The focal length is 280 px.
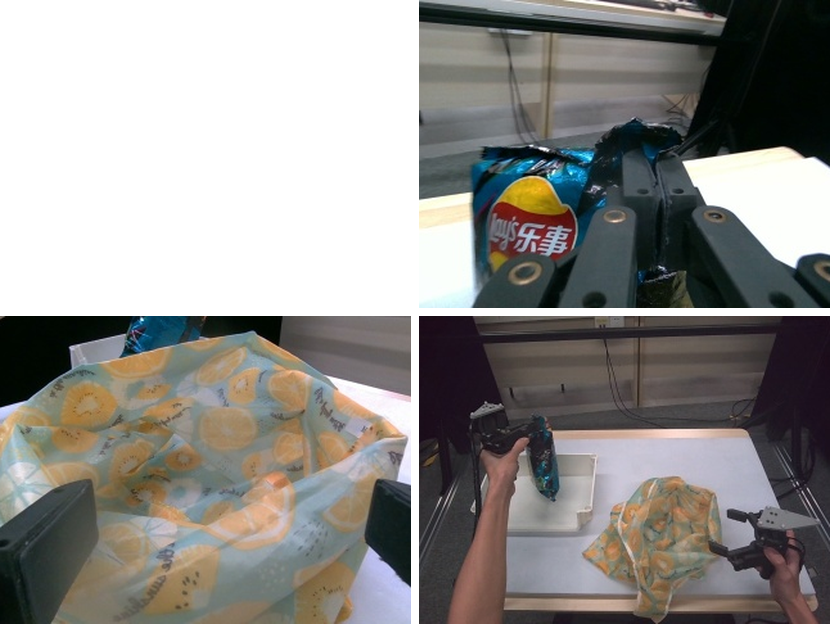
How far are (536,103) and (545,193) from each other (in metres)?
1.496

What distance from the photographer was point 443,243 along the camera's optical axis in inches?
11.78

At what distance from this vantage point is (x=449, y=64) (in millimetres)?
1103

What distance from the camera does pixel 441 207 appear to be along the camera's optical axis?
0.338 metres

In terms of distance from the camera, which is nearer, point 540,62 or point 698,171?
point 698,171

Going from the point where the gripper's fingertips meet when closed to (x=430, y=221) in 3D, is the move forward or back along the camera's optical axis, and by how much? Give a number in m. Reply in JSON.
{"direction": "forward", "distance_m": 0.206}

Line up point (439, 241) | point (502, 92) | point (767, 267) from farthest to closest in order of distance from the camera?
point (502, 92) > point (439, 241) > point (767, 267)

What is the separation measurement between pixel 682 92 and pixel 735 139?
0.569 metres

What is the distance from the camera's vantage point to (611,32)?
39.16 inches

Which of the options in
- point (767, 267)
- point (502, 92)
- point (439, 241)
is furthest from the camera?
point (502, 92)

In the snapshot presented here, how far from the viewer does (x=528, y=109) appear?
1535 millimetres

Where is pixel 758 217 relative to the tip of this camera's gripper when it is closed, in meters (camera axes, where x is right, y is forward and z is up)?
(0.201, 0.321, -0.092)

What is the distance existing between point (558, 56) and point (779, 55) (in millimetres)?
1144

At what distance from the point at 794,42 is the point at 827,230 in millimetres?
1273

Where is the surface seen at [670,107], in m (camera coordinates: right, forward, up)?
(0.373, 2.289, 0.384)

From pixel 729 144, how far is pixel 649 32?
882 millimetres

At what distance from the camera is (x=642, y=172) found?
9.3cm

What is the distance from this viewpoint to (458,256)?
0.291 metres

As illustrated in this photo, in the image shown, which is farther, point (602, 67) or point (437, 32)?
point (602, 67)

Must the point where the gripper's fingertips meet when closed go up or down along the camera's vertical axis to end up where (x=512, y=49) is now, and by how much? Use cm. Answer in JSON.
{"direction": "up", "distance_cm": 46.5}

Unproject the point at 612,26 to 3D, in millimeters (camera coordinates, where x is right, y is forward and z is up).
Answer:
(-43, 984, 452)

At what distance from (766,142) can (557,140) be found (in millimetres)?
1208

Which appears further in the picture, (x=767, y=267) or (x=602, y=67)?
(x=602, y=67)

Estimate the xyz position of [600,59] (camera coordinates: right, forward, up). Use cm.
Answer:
(-13.0, 151.5, 51.4)

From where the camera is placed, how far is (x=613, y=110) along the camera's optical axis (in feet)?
6.687

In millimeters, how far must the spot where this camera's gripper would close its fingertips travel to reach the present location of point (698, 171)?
406

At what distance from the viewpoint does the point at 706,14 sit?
176.8 centimetres
